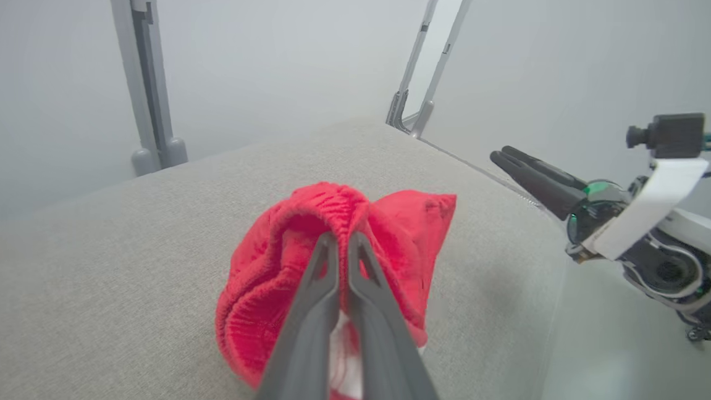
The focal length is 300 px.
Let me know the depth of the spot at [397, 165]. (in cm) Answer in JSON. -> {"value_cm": 53.5}
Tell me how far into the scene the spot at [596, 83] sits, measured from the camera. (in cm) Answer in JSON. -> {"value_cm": 92.6}
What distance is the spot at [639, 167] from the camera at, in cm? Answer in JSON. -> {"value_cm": 91.9}
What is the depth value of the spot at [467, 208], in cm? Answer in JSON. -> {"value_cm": 47.6}
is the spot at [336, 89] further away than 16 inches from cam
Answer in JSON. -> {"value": true}
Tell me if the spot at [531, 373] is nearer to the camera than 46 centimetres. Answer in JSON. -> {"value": true}
